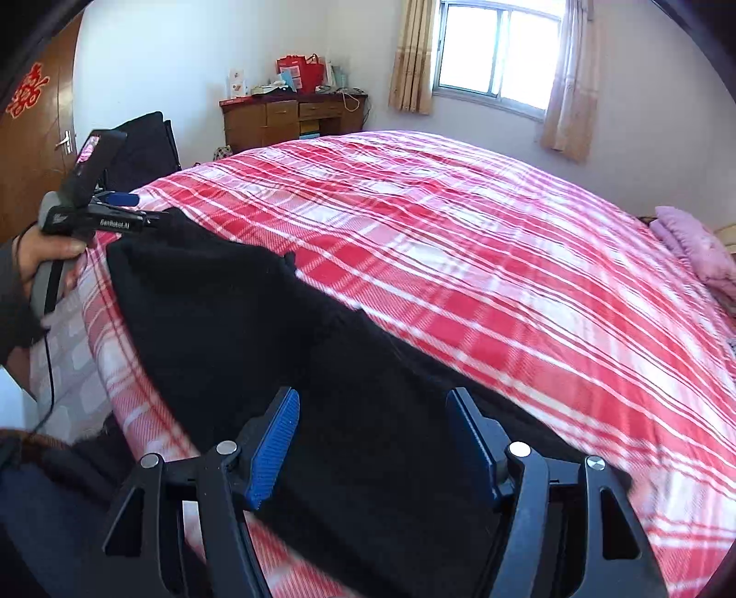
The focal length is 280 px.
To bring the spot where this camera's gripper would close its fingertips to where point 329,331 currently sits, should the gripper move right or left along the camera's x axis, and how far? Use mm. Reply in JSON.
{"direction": "left", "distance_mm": 31}

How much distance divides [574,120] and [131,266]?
227.0 centimetres

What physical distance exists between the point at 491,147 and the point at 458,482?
7.642ft

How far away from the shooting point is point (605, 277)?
0.33 meters

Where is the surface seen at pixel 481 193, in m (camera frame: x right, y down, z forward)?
(0.229, -0.255, 0.514)

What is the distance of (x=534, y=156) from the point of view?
159.6 cm

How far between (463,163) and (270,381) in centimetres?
80.6

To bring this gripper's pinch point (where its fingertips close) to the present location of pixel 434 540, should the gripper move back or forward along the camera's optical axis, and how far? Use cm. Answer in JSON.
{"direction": "back", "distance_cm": 1.9}

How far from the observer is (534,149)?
61.62 inches

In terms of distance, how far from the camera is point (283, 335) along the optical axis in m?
0.20

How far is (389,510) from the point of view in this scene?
12.3 centimetres

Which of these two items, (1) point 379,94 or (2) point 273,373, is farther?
(1) point 379,94

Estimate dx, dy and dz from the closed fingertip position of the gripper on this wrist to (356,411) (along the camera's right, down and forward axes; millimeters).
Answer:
(-10, 21, 35)

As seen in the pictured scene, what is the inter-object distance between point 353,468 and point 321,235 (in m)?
0.26

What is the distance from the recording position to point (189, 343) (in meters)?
0.19

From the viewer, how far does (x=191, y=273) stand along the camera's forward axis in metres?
0.24

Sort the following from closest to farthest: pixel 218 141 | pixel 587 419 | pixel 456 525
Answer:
pixel 456 525, pixel 587 419, pixel 218 141

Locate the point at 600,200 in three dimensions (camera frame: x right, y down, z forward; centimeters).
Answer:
(102.0, -51.3, 86.0)

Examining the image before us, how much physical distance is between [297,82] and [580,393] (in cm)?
260.2

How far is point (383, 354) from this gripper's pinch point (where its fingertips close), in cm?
6.0

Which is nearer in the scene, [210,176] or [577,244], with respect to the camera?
[577,244]

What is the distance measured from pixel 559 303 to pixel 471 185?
15.78 inches

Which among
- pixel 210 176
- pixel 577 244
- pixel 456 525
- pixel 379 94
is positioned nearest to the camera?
pixel 456 525

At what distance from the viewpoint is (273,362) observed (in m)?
0.19

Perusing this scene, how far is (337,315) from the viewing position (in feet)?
0.69

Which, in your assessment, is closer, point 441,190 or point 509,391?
point 509,391

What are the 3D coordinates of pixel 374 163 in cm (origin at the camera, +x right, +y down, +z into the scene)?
(0.9, -35.8, 59.4)
